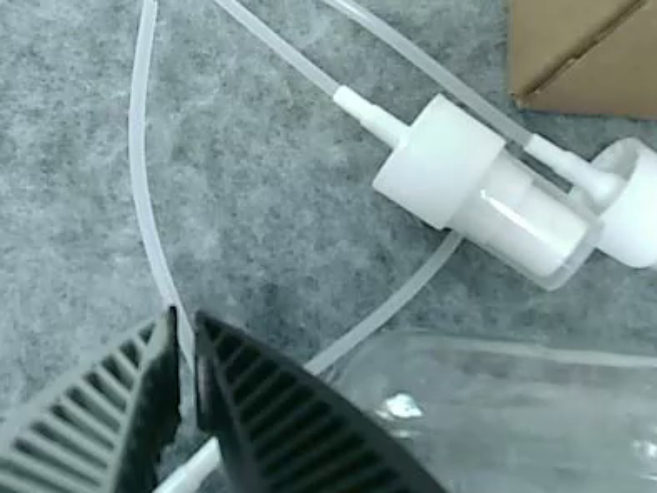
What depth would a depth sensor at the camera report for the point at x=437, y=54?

About 0.192m

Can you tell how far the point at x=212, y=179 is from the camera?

About 0.177m

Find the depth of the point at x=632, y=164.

About 0.166m

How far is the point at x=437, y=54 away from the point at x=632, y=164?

About 0.055m

